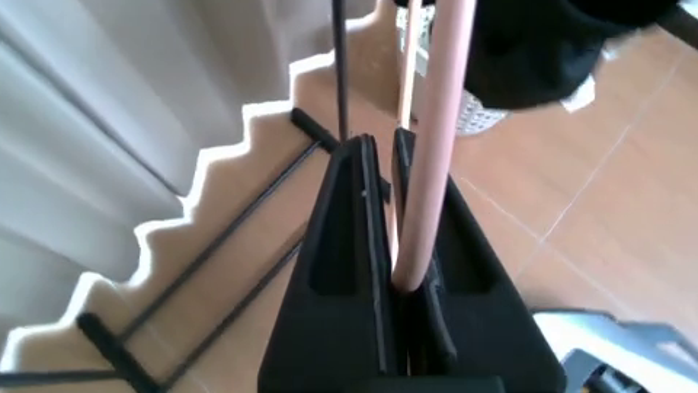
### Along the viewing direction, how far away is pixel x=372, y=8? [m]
approximately 1.44 m

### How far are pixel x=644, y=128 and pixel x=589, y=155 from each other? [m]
approximately 0.20 m

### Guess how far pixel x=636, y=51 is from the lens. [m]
approximately 1.45 m

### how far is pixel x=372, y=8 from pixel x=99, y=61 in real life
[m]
approximately 0.90 m

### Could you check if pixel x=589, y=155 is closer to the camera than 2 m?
yes

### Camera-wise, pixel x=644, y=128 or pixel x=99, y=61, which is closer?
pixel x=99, y=61

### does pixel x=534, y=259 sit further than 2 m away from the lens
no

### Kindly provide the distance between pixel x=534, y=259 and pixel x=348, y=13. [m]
approximately 0.88 m

